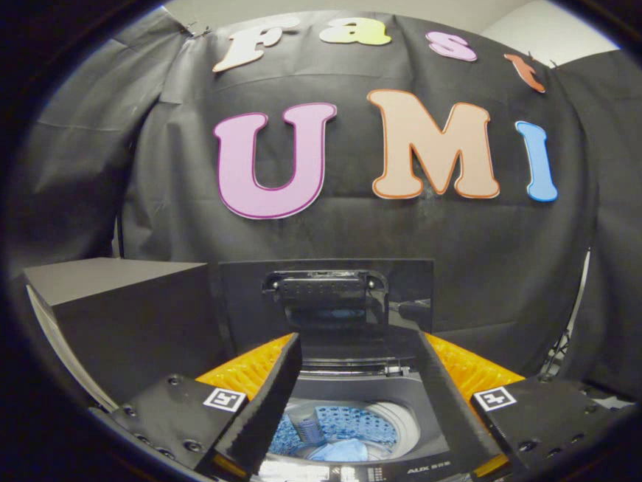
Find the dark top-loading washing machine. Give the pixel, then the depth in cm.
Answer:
[360,398], 28.1 cm

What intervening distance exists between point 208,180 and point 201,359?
17.44 inches

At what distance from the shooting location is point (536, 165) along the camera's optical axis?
1.443ft

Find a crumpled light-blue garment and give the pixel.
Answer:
(341, 451)

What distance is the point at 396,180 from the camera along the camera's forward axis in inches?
17.70

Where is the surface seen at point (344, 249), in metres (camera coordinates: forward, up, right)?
(0.500, -0.019, 0.049)

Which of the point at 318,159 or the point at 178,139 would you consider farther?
the point at 178,139

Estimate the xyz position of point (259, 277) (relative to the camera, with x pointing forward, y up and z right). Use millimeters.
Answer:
(366, -63, -97)

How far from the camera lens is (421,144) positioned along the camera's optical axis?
1.437 feet

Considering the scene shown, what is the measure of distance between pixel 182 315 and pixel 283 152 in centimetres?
41.1

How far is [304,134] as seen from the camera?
47.0 centimetres

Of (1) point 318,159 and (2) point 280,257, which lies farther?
(2) point 280,257

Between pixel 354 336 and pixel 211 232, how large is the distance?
414 mm

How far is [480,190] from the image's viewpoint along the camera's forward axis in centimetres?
45.3

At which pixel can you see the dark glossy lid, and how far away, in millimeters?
(326, 303), 343 millimeters

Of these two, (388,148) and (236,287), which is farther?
(388,148)

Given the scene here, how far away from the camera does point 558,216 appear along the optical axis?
450 millimetres

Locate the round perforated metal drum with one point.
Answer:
[360, 428]

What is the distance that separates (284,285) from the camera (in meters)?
0.346

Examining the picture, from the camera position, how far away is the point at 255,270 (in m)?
0.367

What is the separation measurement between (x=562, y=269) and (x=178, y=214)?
3.689 feet
